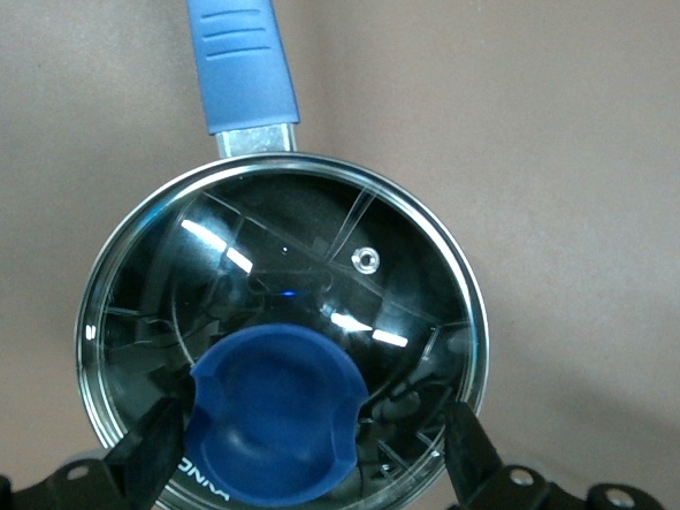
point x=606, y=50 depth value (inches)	10.1
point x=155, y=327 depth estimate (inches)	7.8
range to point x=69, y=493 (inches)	3.8
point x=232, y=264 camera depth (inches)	7.6
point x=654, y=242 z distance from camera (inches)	10.8
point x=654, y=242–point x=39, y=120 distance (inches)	14.6
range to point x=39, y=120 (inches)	9.8
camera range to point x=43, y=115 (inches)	9.8
